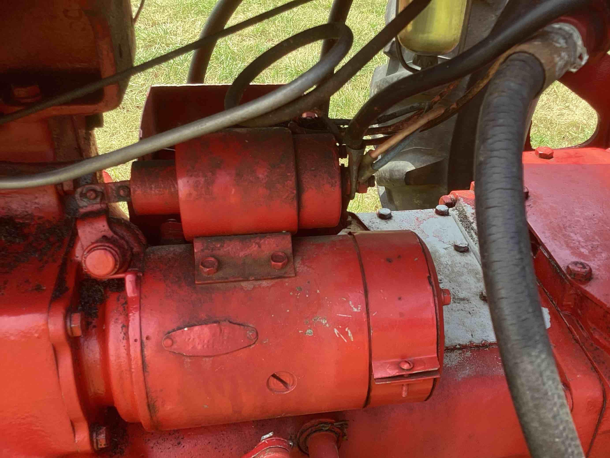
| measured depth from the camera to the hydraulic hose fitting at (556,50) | 45.3 centimetres |
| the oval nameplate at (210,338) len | 5.9 centimetres |
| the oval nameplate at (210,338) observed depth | 50.5 centimetres |
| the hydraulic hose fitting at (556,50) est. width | 4.1 centimetres |
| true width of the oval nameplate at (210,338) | 2.1 centimetres |
